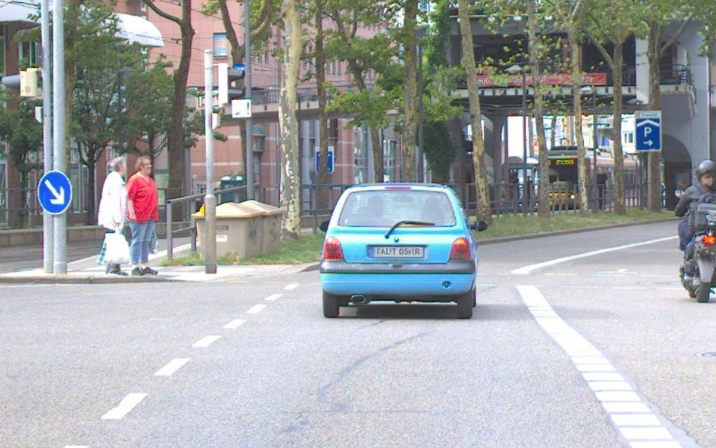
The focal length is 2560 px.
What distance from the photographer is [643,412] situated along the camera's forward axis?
15.3m

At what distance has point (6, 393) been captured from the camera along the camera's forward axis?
16.7 meters

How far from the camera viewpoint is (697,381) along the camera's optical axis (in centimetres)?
1730

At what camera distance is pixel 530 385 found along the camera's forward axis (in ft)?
56.1

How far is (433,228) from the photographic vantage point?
2540 centimetres

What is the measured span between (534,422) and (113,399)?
2925 millimetres

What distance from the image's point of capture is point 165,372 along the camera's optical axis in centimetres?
1806

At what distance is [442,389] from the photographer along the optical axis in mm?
16848

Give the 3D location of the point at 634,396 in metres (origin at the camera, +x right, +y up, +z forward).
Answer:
(1.74, -1.08, 16.09)

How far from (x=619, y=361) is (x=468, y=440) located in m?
5.17

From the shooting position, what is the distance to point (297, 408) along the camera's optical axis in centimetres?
1567

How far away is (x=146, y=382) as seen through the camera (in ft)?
57.1

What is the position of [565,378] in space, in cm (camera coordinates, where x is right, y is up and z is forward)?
(143, -105, 1762)

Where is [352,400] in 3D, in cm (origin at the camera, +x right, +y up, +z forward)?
(-4, -111, 1629)

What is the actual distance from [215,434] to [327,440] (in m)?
0.71
